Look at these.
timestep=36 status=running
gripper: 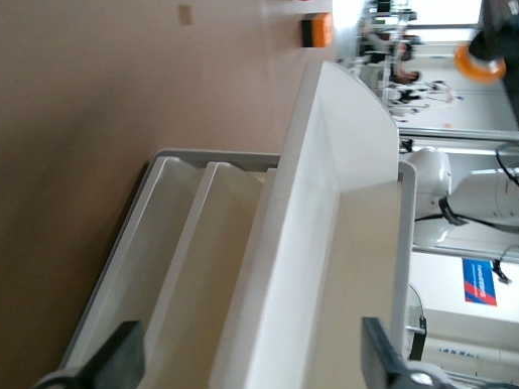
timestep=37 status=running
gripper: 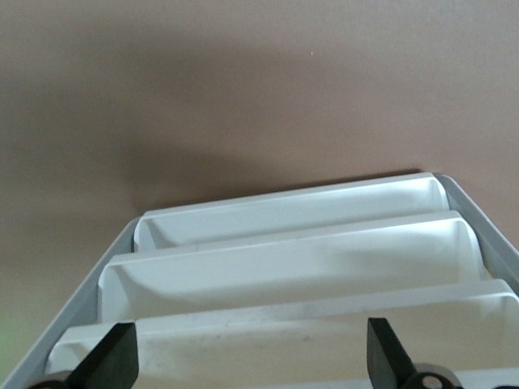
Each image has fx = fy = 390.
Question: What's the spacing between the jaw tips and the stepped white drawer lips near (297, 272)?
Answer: 11.6cm.

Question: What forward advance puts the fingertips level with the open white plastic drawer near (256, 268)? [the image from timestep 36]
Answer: 5.1cm.

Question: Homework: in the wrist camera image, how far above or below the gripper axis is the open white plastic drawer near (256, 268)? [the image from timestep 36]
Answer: Up 1.0cm.

